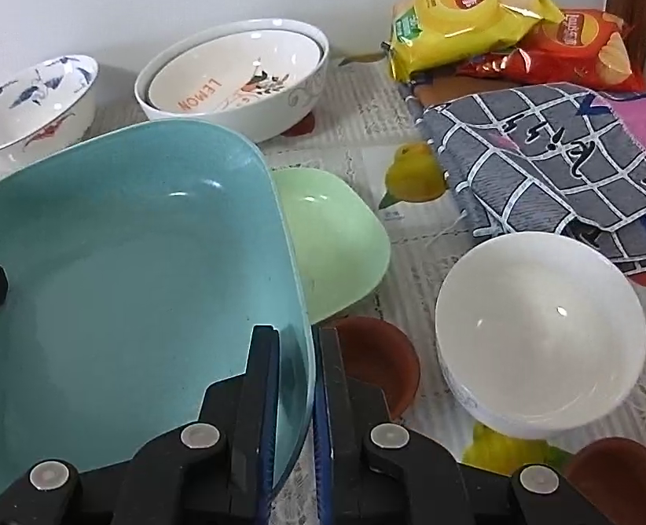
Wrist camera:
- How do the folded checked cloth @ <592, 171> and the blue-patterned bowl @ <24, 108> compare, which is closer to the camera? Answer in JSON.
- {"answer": "folded checked cloth"}
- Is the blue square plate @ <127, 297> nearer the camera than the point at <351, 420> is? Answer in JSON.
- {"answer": false}
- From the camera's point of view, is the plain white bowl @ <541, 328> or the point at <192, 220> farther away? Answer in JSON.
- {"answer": "plain white bowl @ <541, 328>"}
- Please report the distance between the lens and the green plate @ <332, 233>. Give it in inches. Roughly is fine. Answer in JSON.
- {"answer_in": 15}
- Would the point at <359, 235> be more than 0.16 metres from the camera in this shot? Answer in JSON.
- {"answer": true}
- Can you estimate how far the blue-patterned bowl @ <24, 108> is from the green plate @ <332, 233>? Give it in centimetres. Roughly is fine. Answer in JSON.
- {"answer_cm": 43}
